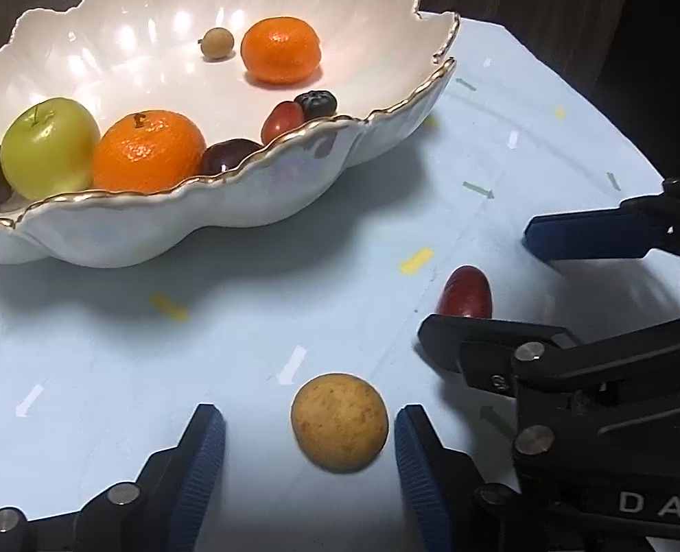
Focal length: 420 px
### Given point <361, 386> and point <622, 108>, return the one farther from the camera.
Point <622, 108>

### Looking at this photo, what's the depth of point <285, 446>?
11.7 centimeters

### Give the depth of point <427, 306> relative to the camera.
14.9 centimeters

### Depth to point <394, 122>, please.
13.2 centimeters

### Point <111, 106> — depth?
21.9 centimeters

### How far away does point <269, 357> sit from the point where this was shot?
13.5 centimeters

